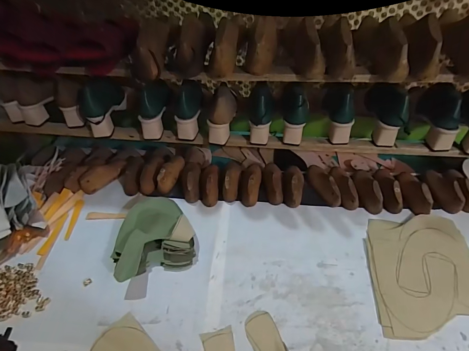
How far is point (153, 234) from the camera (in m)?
0.66
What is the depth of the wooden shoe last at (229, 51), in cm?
66.6
